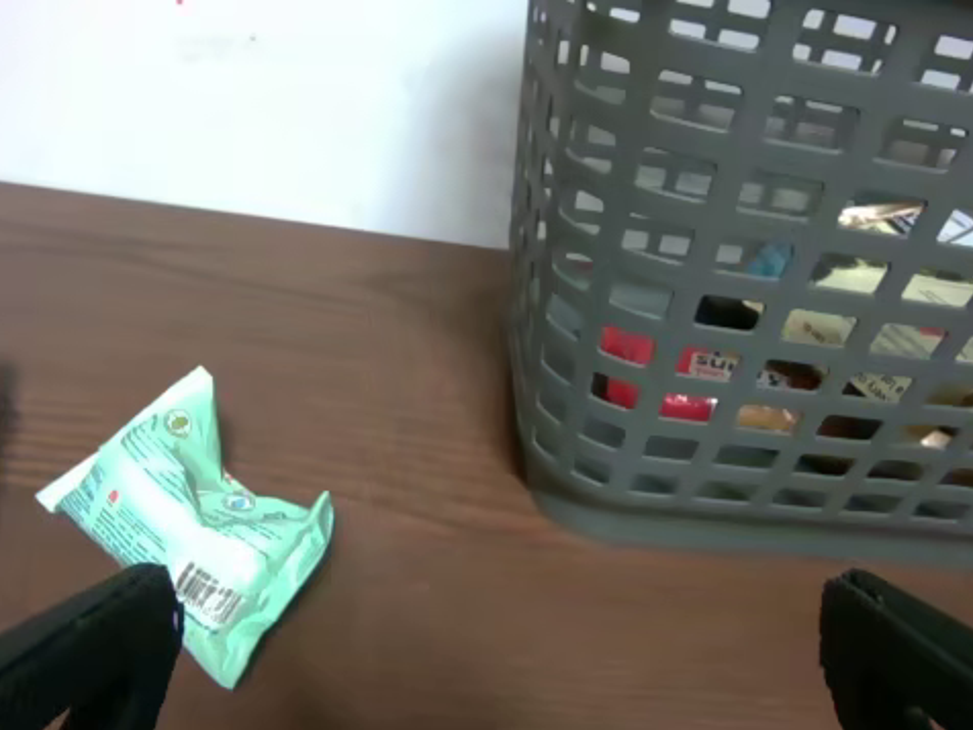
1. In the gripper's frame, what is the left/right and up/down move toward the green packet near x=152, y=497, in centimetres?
Move 13.6 centimetres left and 8.6 centimetres down.
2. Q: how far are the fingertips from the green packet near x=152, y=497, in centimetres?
My estimate: 21.2 centimetres.
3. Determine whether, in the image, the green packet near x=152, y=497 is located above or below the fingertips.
In the image, the green packet near x=152, y=497 is above the fingertips.
